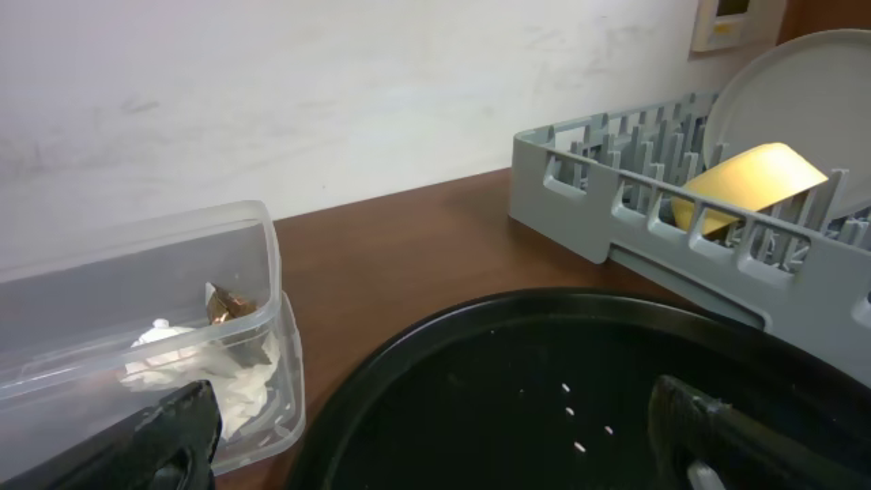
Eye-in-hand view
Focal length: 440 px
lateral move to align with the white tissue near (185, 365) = left by 13.4 cm
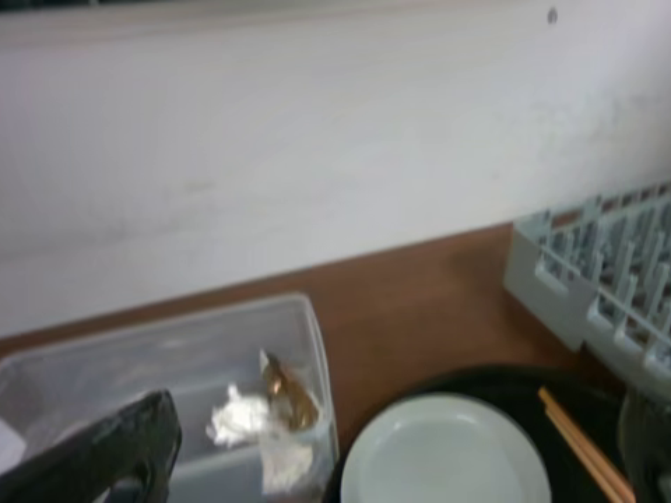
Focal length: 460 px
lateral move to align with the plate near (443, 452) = right by 4.2 cm
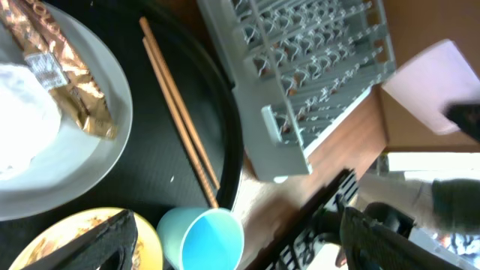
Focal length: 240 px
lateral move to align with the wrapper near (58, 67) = left by 16.5 cm
